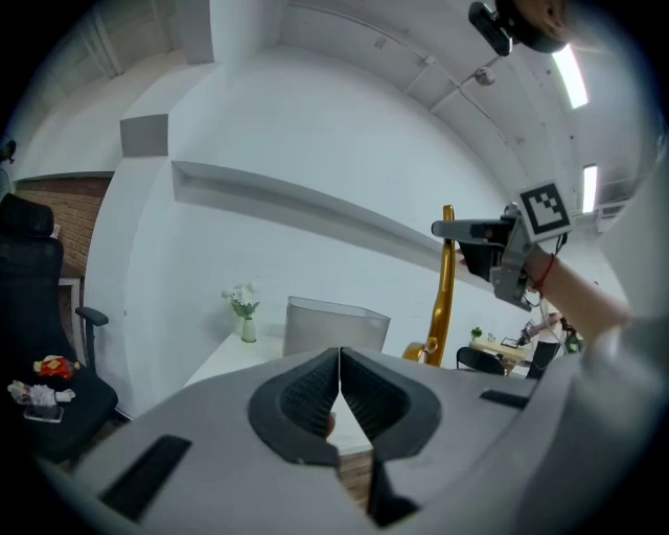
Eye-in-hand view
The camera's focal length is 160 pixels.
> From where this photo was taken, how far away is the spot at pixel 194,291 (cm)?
61.9
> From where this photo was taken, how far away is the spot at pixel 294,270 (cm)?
79.5
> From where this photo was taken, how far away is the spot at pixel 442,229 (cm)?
20.5
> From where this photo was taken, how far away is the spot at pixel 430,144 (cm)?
105.4
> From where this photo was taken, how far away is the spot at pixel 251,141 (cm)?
58.8
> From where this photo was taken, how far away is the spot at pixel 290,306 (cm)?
44.9
